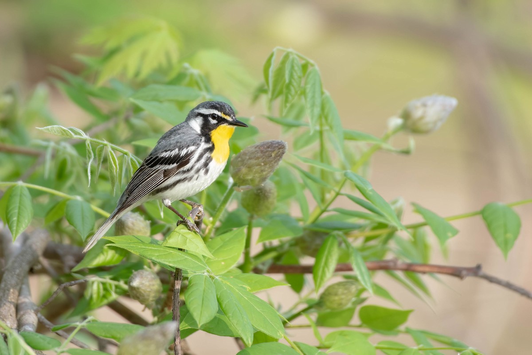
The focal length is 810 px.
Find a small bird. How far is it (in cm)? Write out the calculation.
Location: (180, 163)
Opposite edges: (83, 251), (233, 111)
Size in pixels = √((233 − 83)² + (251 − 111)²) = 205 px
Real size ≈ 13.2 cm
Distance = focal length × real size ÷ size in pixels = 810 × 13.2 ÷ 205 = 52.2 cm
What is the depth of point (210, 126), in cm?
54.1
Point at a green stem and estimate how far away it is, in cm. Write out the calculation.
Location: (248, 247)
Opposite edges: (246, 272), (250, 215)
Size in pixels = √((250 − 246)² + (272 − 215)²) = 57 px
Real size ≈ 3.3 cm
Distance = focal length × real size ÷ size in pixels = 810 × 3.3 ÷ 57 = 46.9 cm
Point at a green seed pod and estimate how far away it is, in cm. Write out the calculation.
Location: (257, 162)
Opposite edges: (233, 179), (285, 143)
Size in pixels = √((285 − 233)² + (179 − 143)²) = 63 px
Real size ≈ 3.5 cm
Distance = focal length × real size ÷ size in pixels = 810 × 3.5 ÷ 63 = 45.0 cm
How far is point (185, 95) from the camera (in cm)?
49.3
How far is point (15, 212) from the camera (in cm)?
42.0
